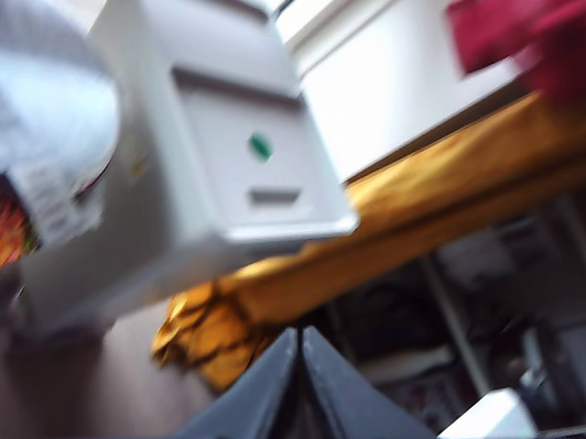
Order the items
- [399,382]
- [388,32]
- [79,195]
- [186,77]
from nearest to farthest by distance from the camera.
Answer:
[79,195]
[186,77]
[388,32]
[399,382]

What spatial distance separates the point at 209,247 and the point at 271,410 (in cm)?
42.8

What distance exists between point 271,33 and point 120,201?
1.122 ft

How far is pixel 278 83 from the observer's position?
0.68 metres

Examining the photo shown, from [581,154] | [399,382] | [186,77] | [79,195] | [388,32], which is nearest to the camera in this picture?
[79,195]

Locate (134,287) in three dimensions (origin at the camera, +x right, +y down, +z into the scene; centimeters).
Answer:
(-20.1, 8.7, 62.9)

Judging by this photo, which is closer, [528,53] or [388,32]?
[528,53]

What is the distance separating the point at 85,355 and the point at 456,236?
30.44 inches

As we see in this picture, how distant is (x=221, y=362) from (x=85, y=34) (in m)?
0.92

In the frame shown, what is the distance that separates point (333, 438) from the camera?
8.7 cm

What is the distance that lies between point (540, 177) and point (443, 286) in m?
0.51

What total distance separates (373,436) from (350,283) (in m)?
0.97

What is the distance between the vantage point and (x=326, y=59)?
1069mm

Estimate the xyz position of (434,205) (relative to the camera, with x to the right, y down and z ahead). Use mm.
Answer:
(236, -24, 837)

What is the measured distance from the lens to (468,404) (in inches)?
46.04

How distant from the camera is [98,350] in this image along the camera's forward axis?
104.8 cm

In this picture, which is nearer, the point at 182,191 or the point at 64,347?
the point at 182,191

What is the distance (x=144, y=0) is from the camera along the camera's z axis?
55.0 cm

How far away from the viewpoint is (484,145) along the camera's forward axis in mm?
765

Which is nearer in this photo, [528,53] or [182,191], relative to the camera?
[182,191]

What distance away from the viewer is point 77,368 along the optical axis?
1.00m

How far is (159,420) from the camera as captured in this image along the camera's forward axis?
1.07 meters

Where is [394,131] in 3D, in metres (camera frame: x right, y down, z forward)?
(0.194, -0.168, 0.961)
